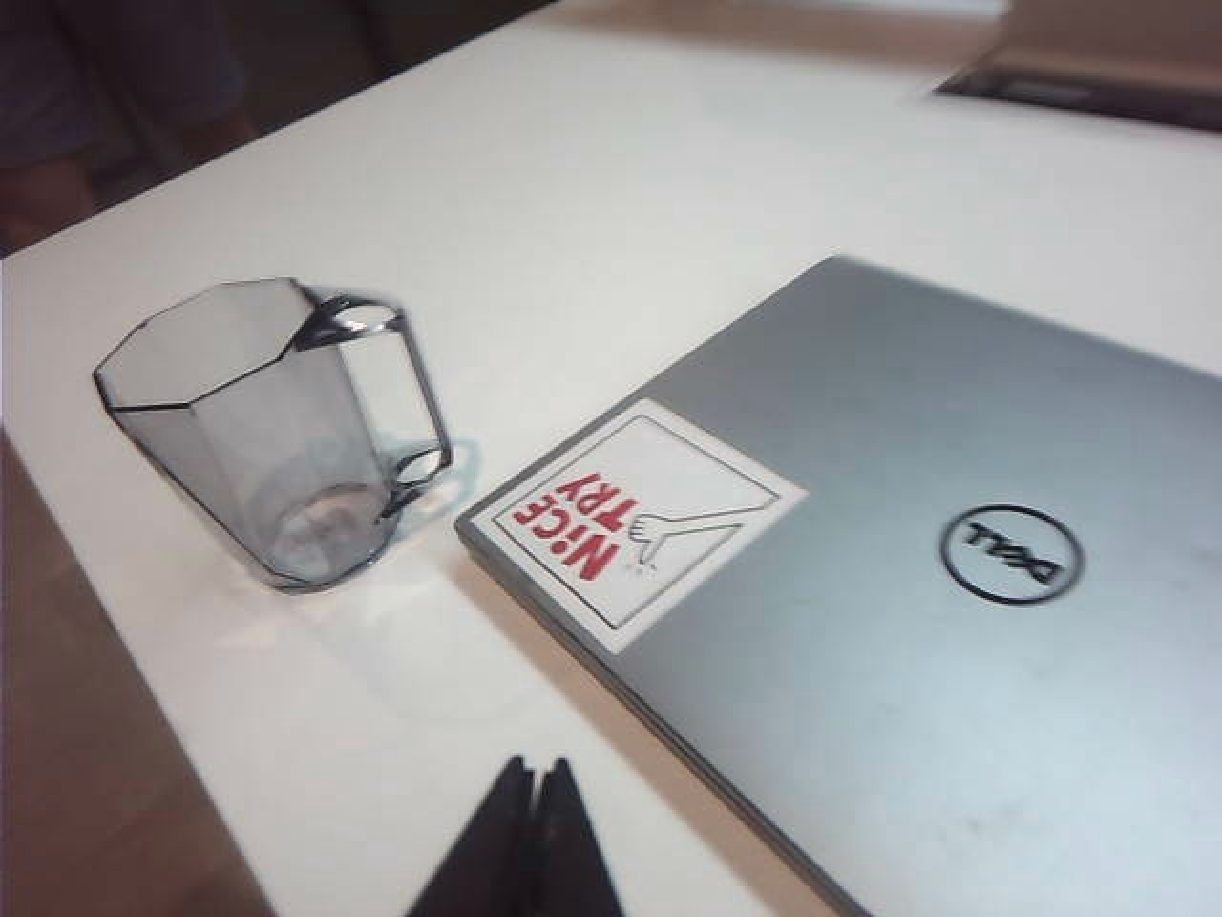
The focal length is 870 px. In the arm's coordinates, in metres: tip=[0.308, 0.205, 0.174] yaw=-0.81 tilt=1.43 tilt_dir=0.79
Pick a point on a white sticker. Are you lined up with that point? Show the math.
White sticker: pixel (634, 512)
Going straight down, the gripper lands: below the image
Offset right in the image ≈ -0.012 m
Offset up in the image ≈ 0.181 m
Image right, in the arm's axes = (cos(yaw), sin(yaw)) = (cos(-0.81), sin(-0.81)) = (0.689, -0.724)
Image up, in the arm's axes = (-sin(yaw), cos(yaw)) = (0.724, 0.689)
Move = offset right * image right + offset up * image up = -0.012 * (0.689, -0.724) + 0.181 * (0.724, 0.689) = (0.123, 0.133) m
Target = tip + move = (0.308, 0.205) + (0.123, 0.133) = (0.431, 0.338) m
Length of the move = sqrt(0.123^2 + 0.133^2) = 0.181 m
Lined up (within 0.02 m)? 0.181 >= 0.02, so no
